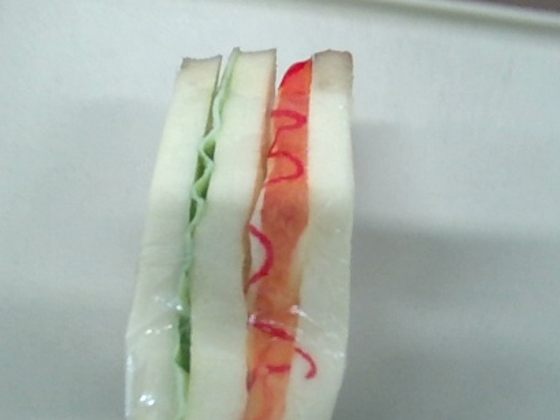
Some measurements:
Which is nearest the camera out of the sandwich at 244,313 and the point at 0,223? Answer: The sandwich at 244,313 is the nearer one.
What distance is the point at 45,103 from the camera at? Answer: Roughly 222 mm from the viewpoint.
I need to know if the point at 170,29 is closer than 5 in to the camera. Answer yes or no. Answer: No
